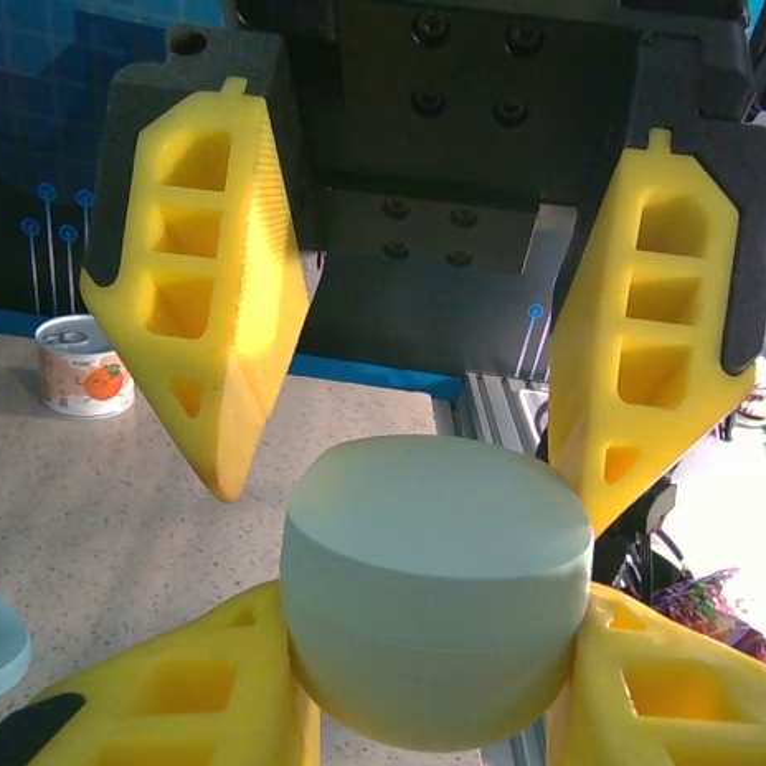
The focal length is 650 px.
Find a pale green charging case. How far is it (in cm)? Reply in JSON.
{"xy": [435, 547], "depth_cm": 6.9}
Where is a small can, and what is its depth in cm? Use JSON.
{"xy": [81, 364], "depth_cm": 51.2}
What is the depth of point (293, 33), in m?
0.122
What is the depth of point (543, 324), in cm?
72.9
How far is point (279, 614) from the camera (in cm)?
7.7
